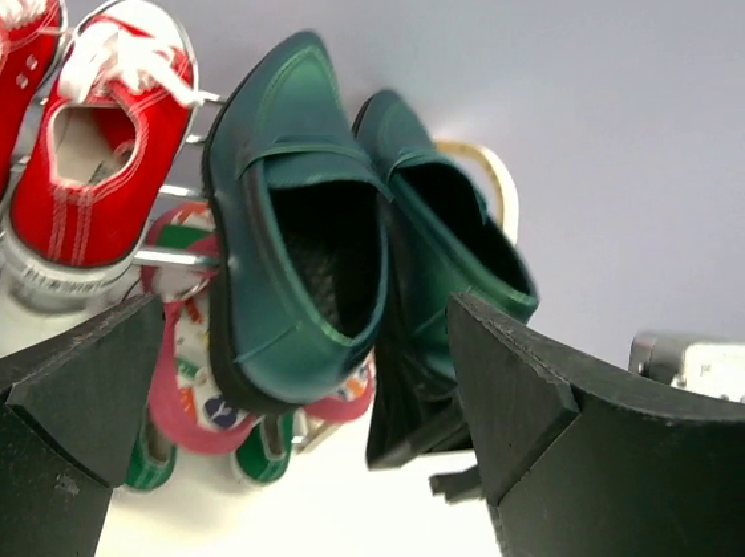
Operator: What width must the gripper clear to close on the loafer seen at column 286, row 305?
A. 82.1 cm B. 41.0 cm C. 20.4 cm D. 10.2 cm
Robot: D
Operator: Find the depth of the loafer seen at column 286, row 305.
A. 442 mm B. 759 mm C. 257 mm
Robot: C
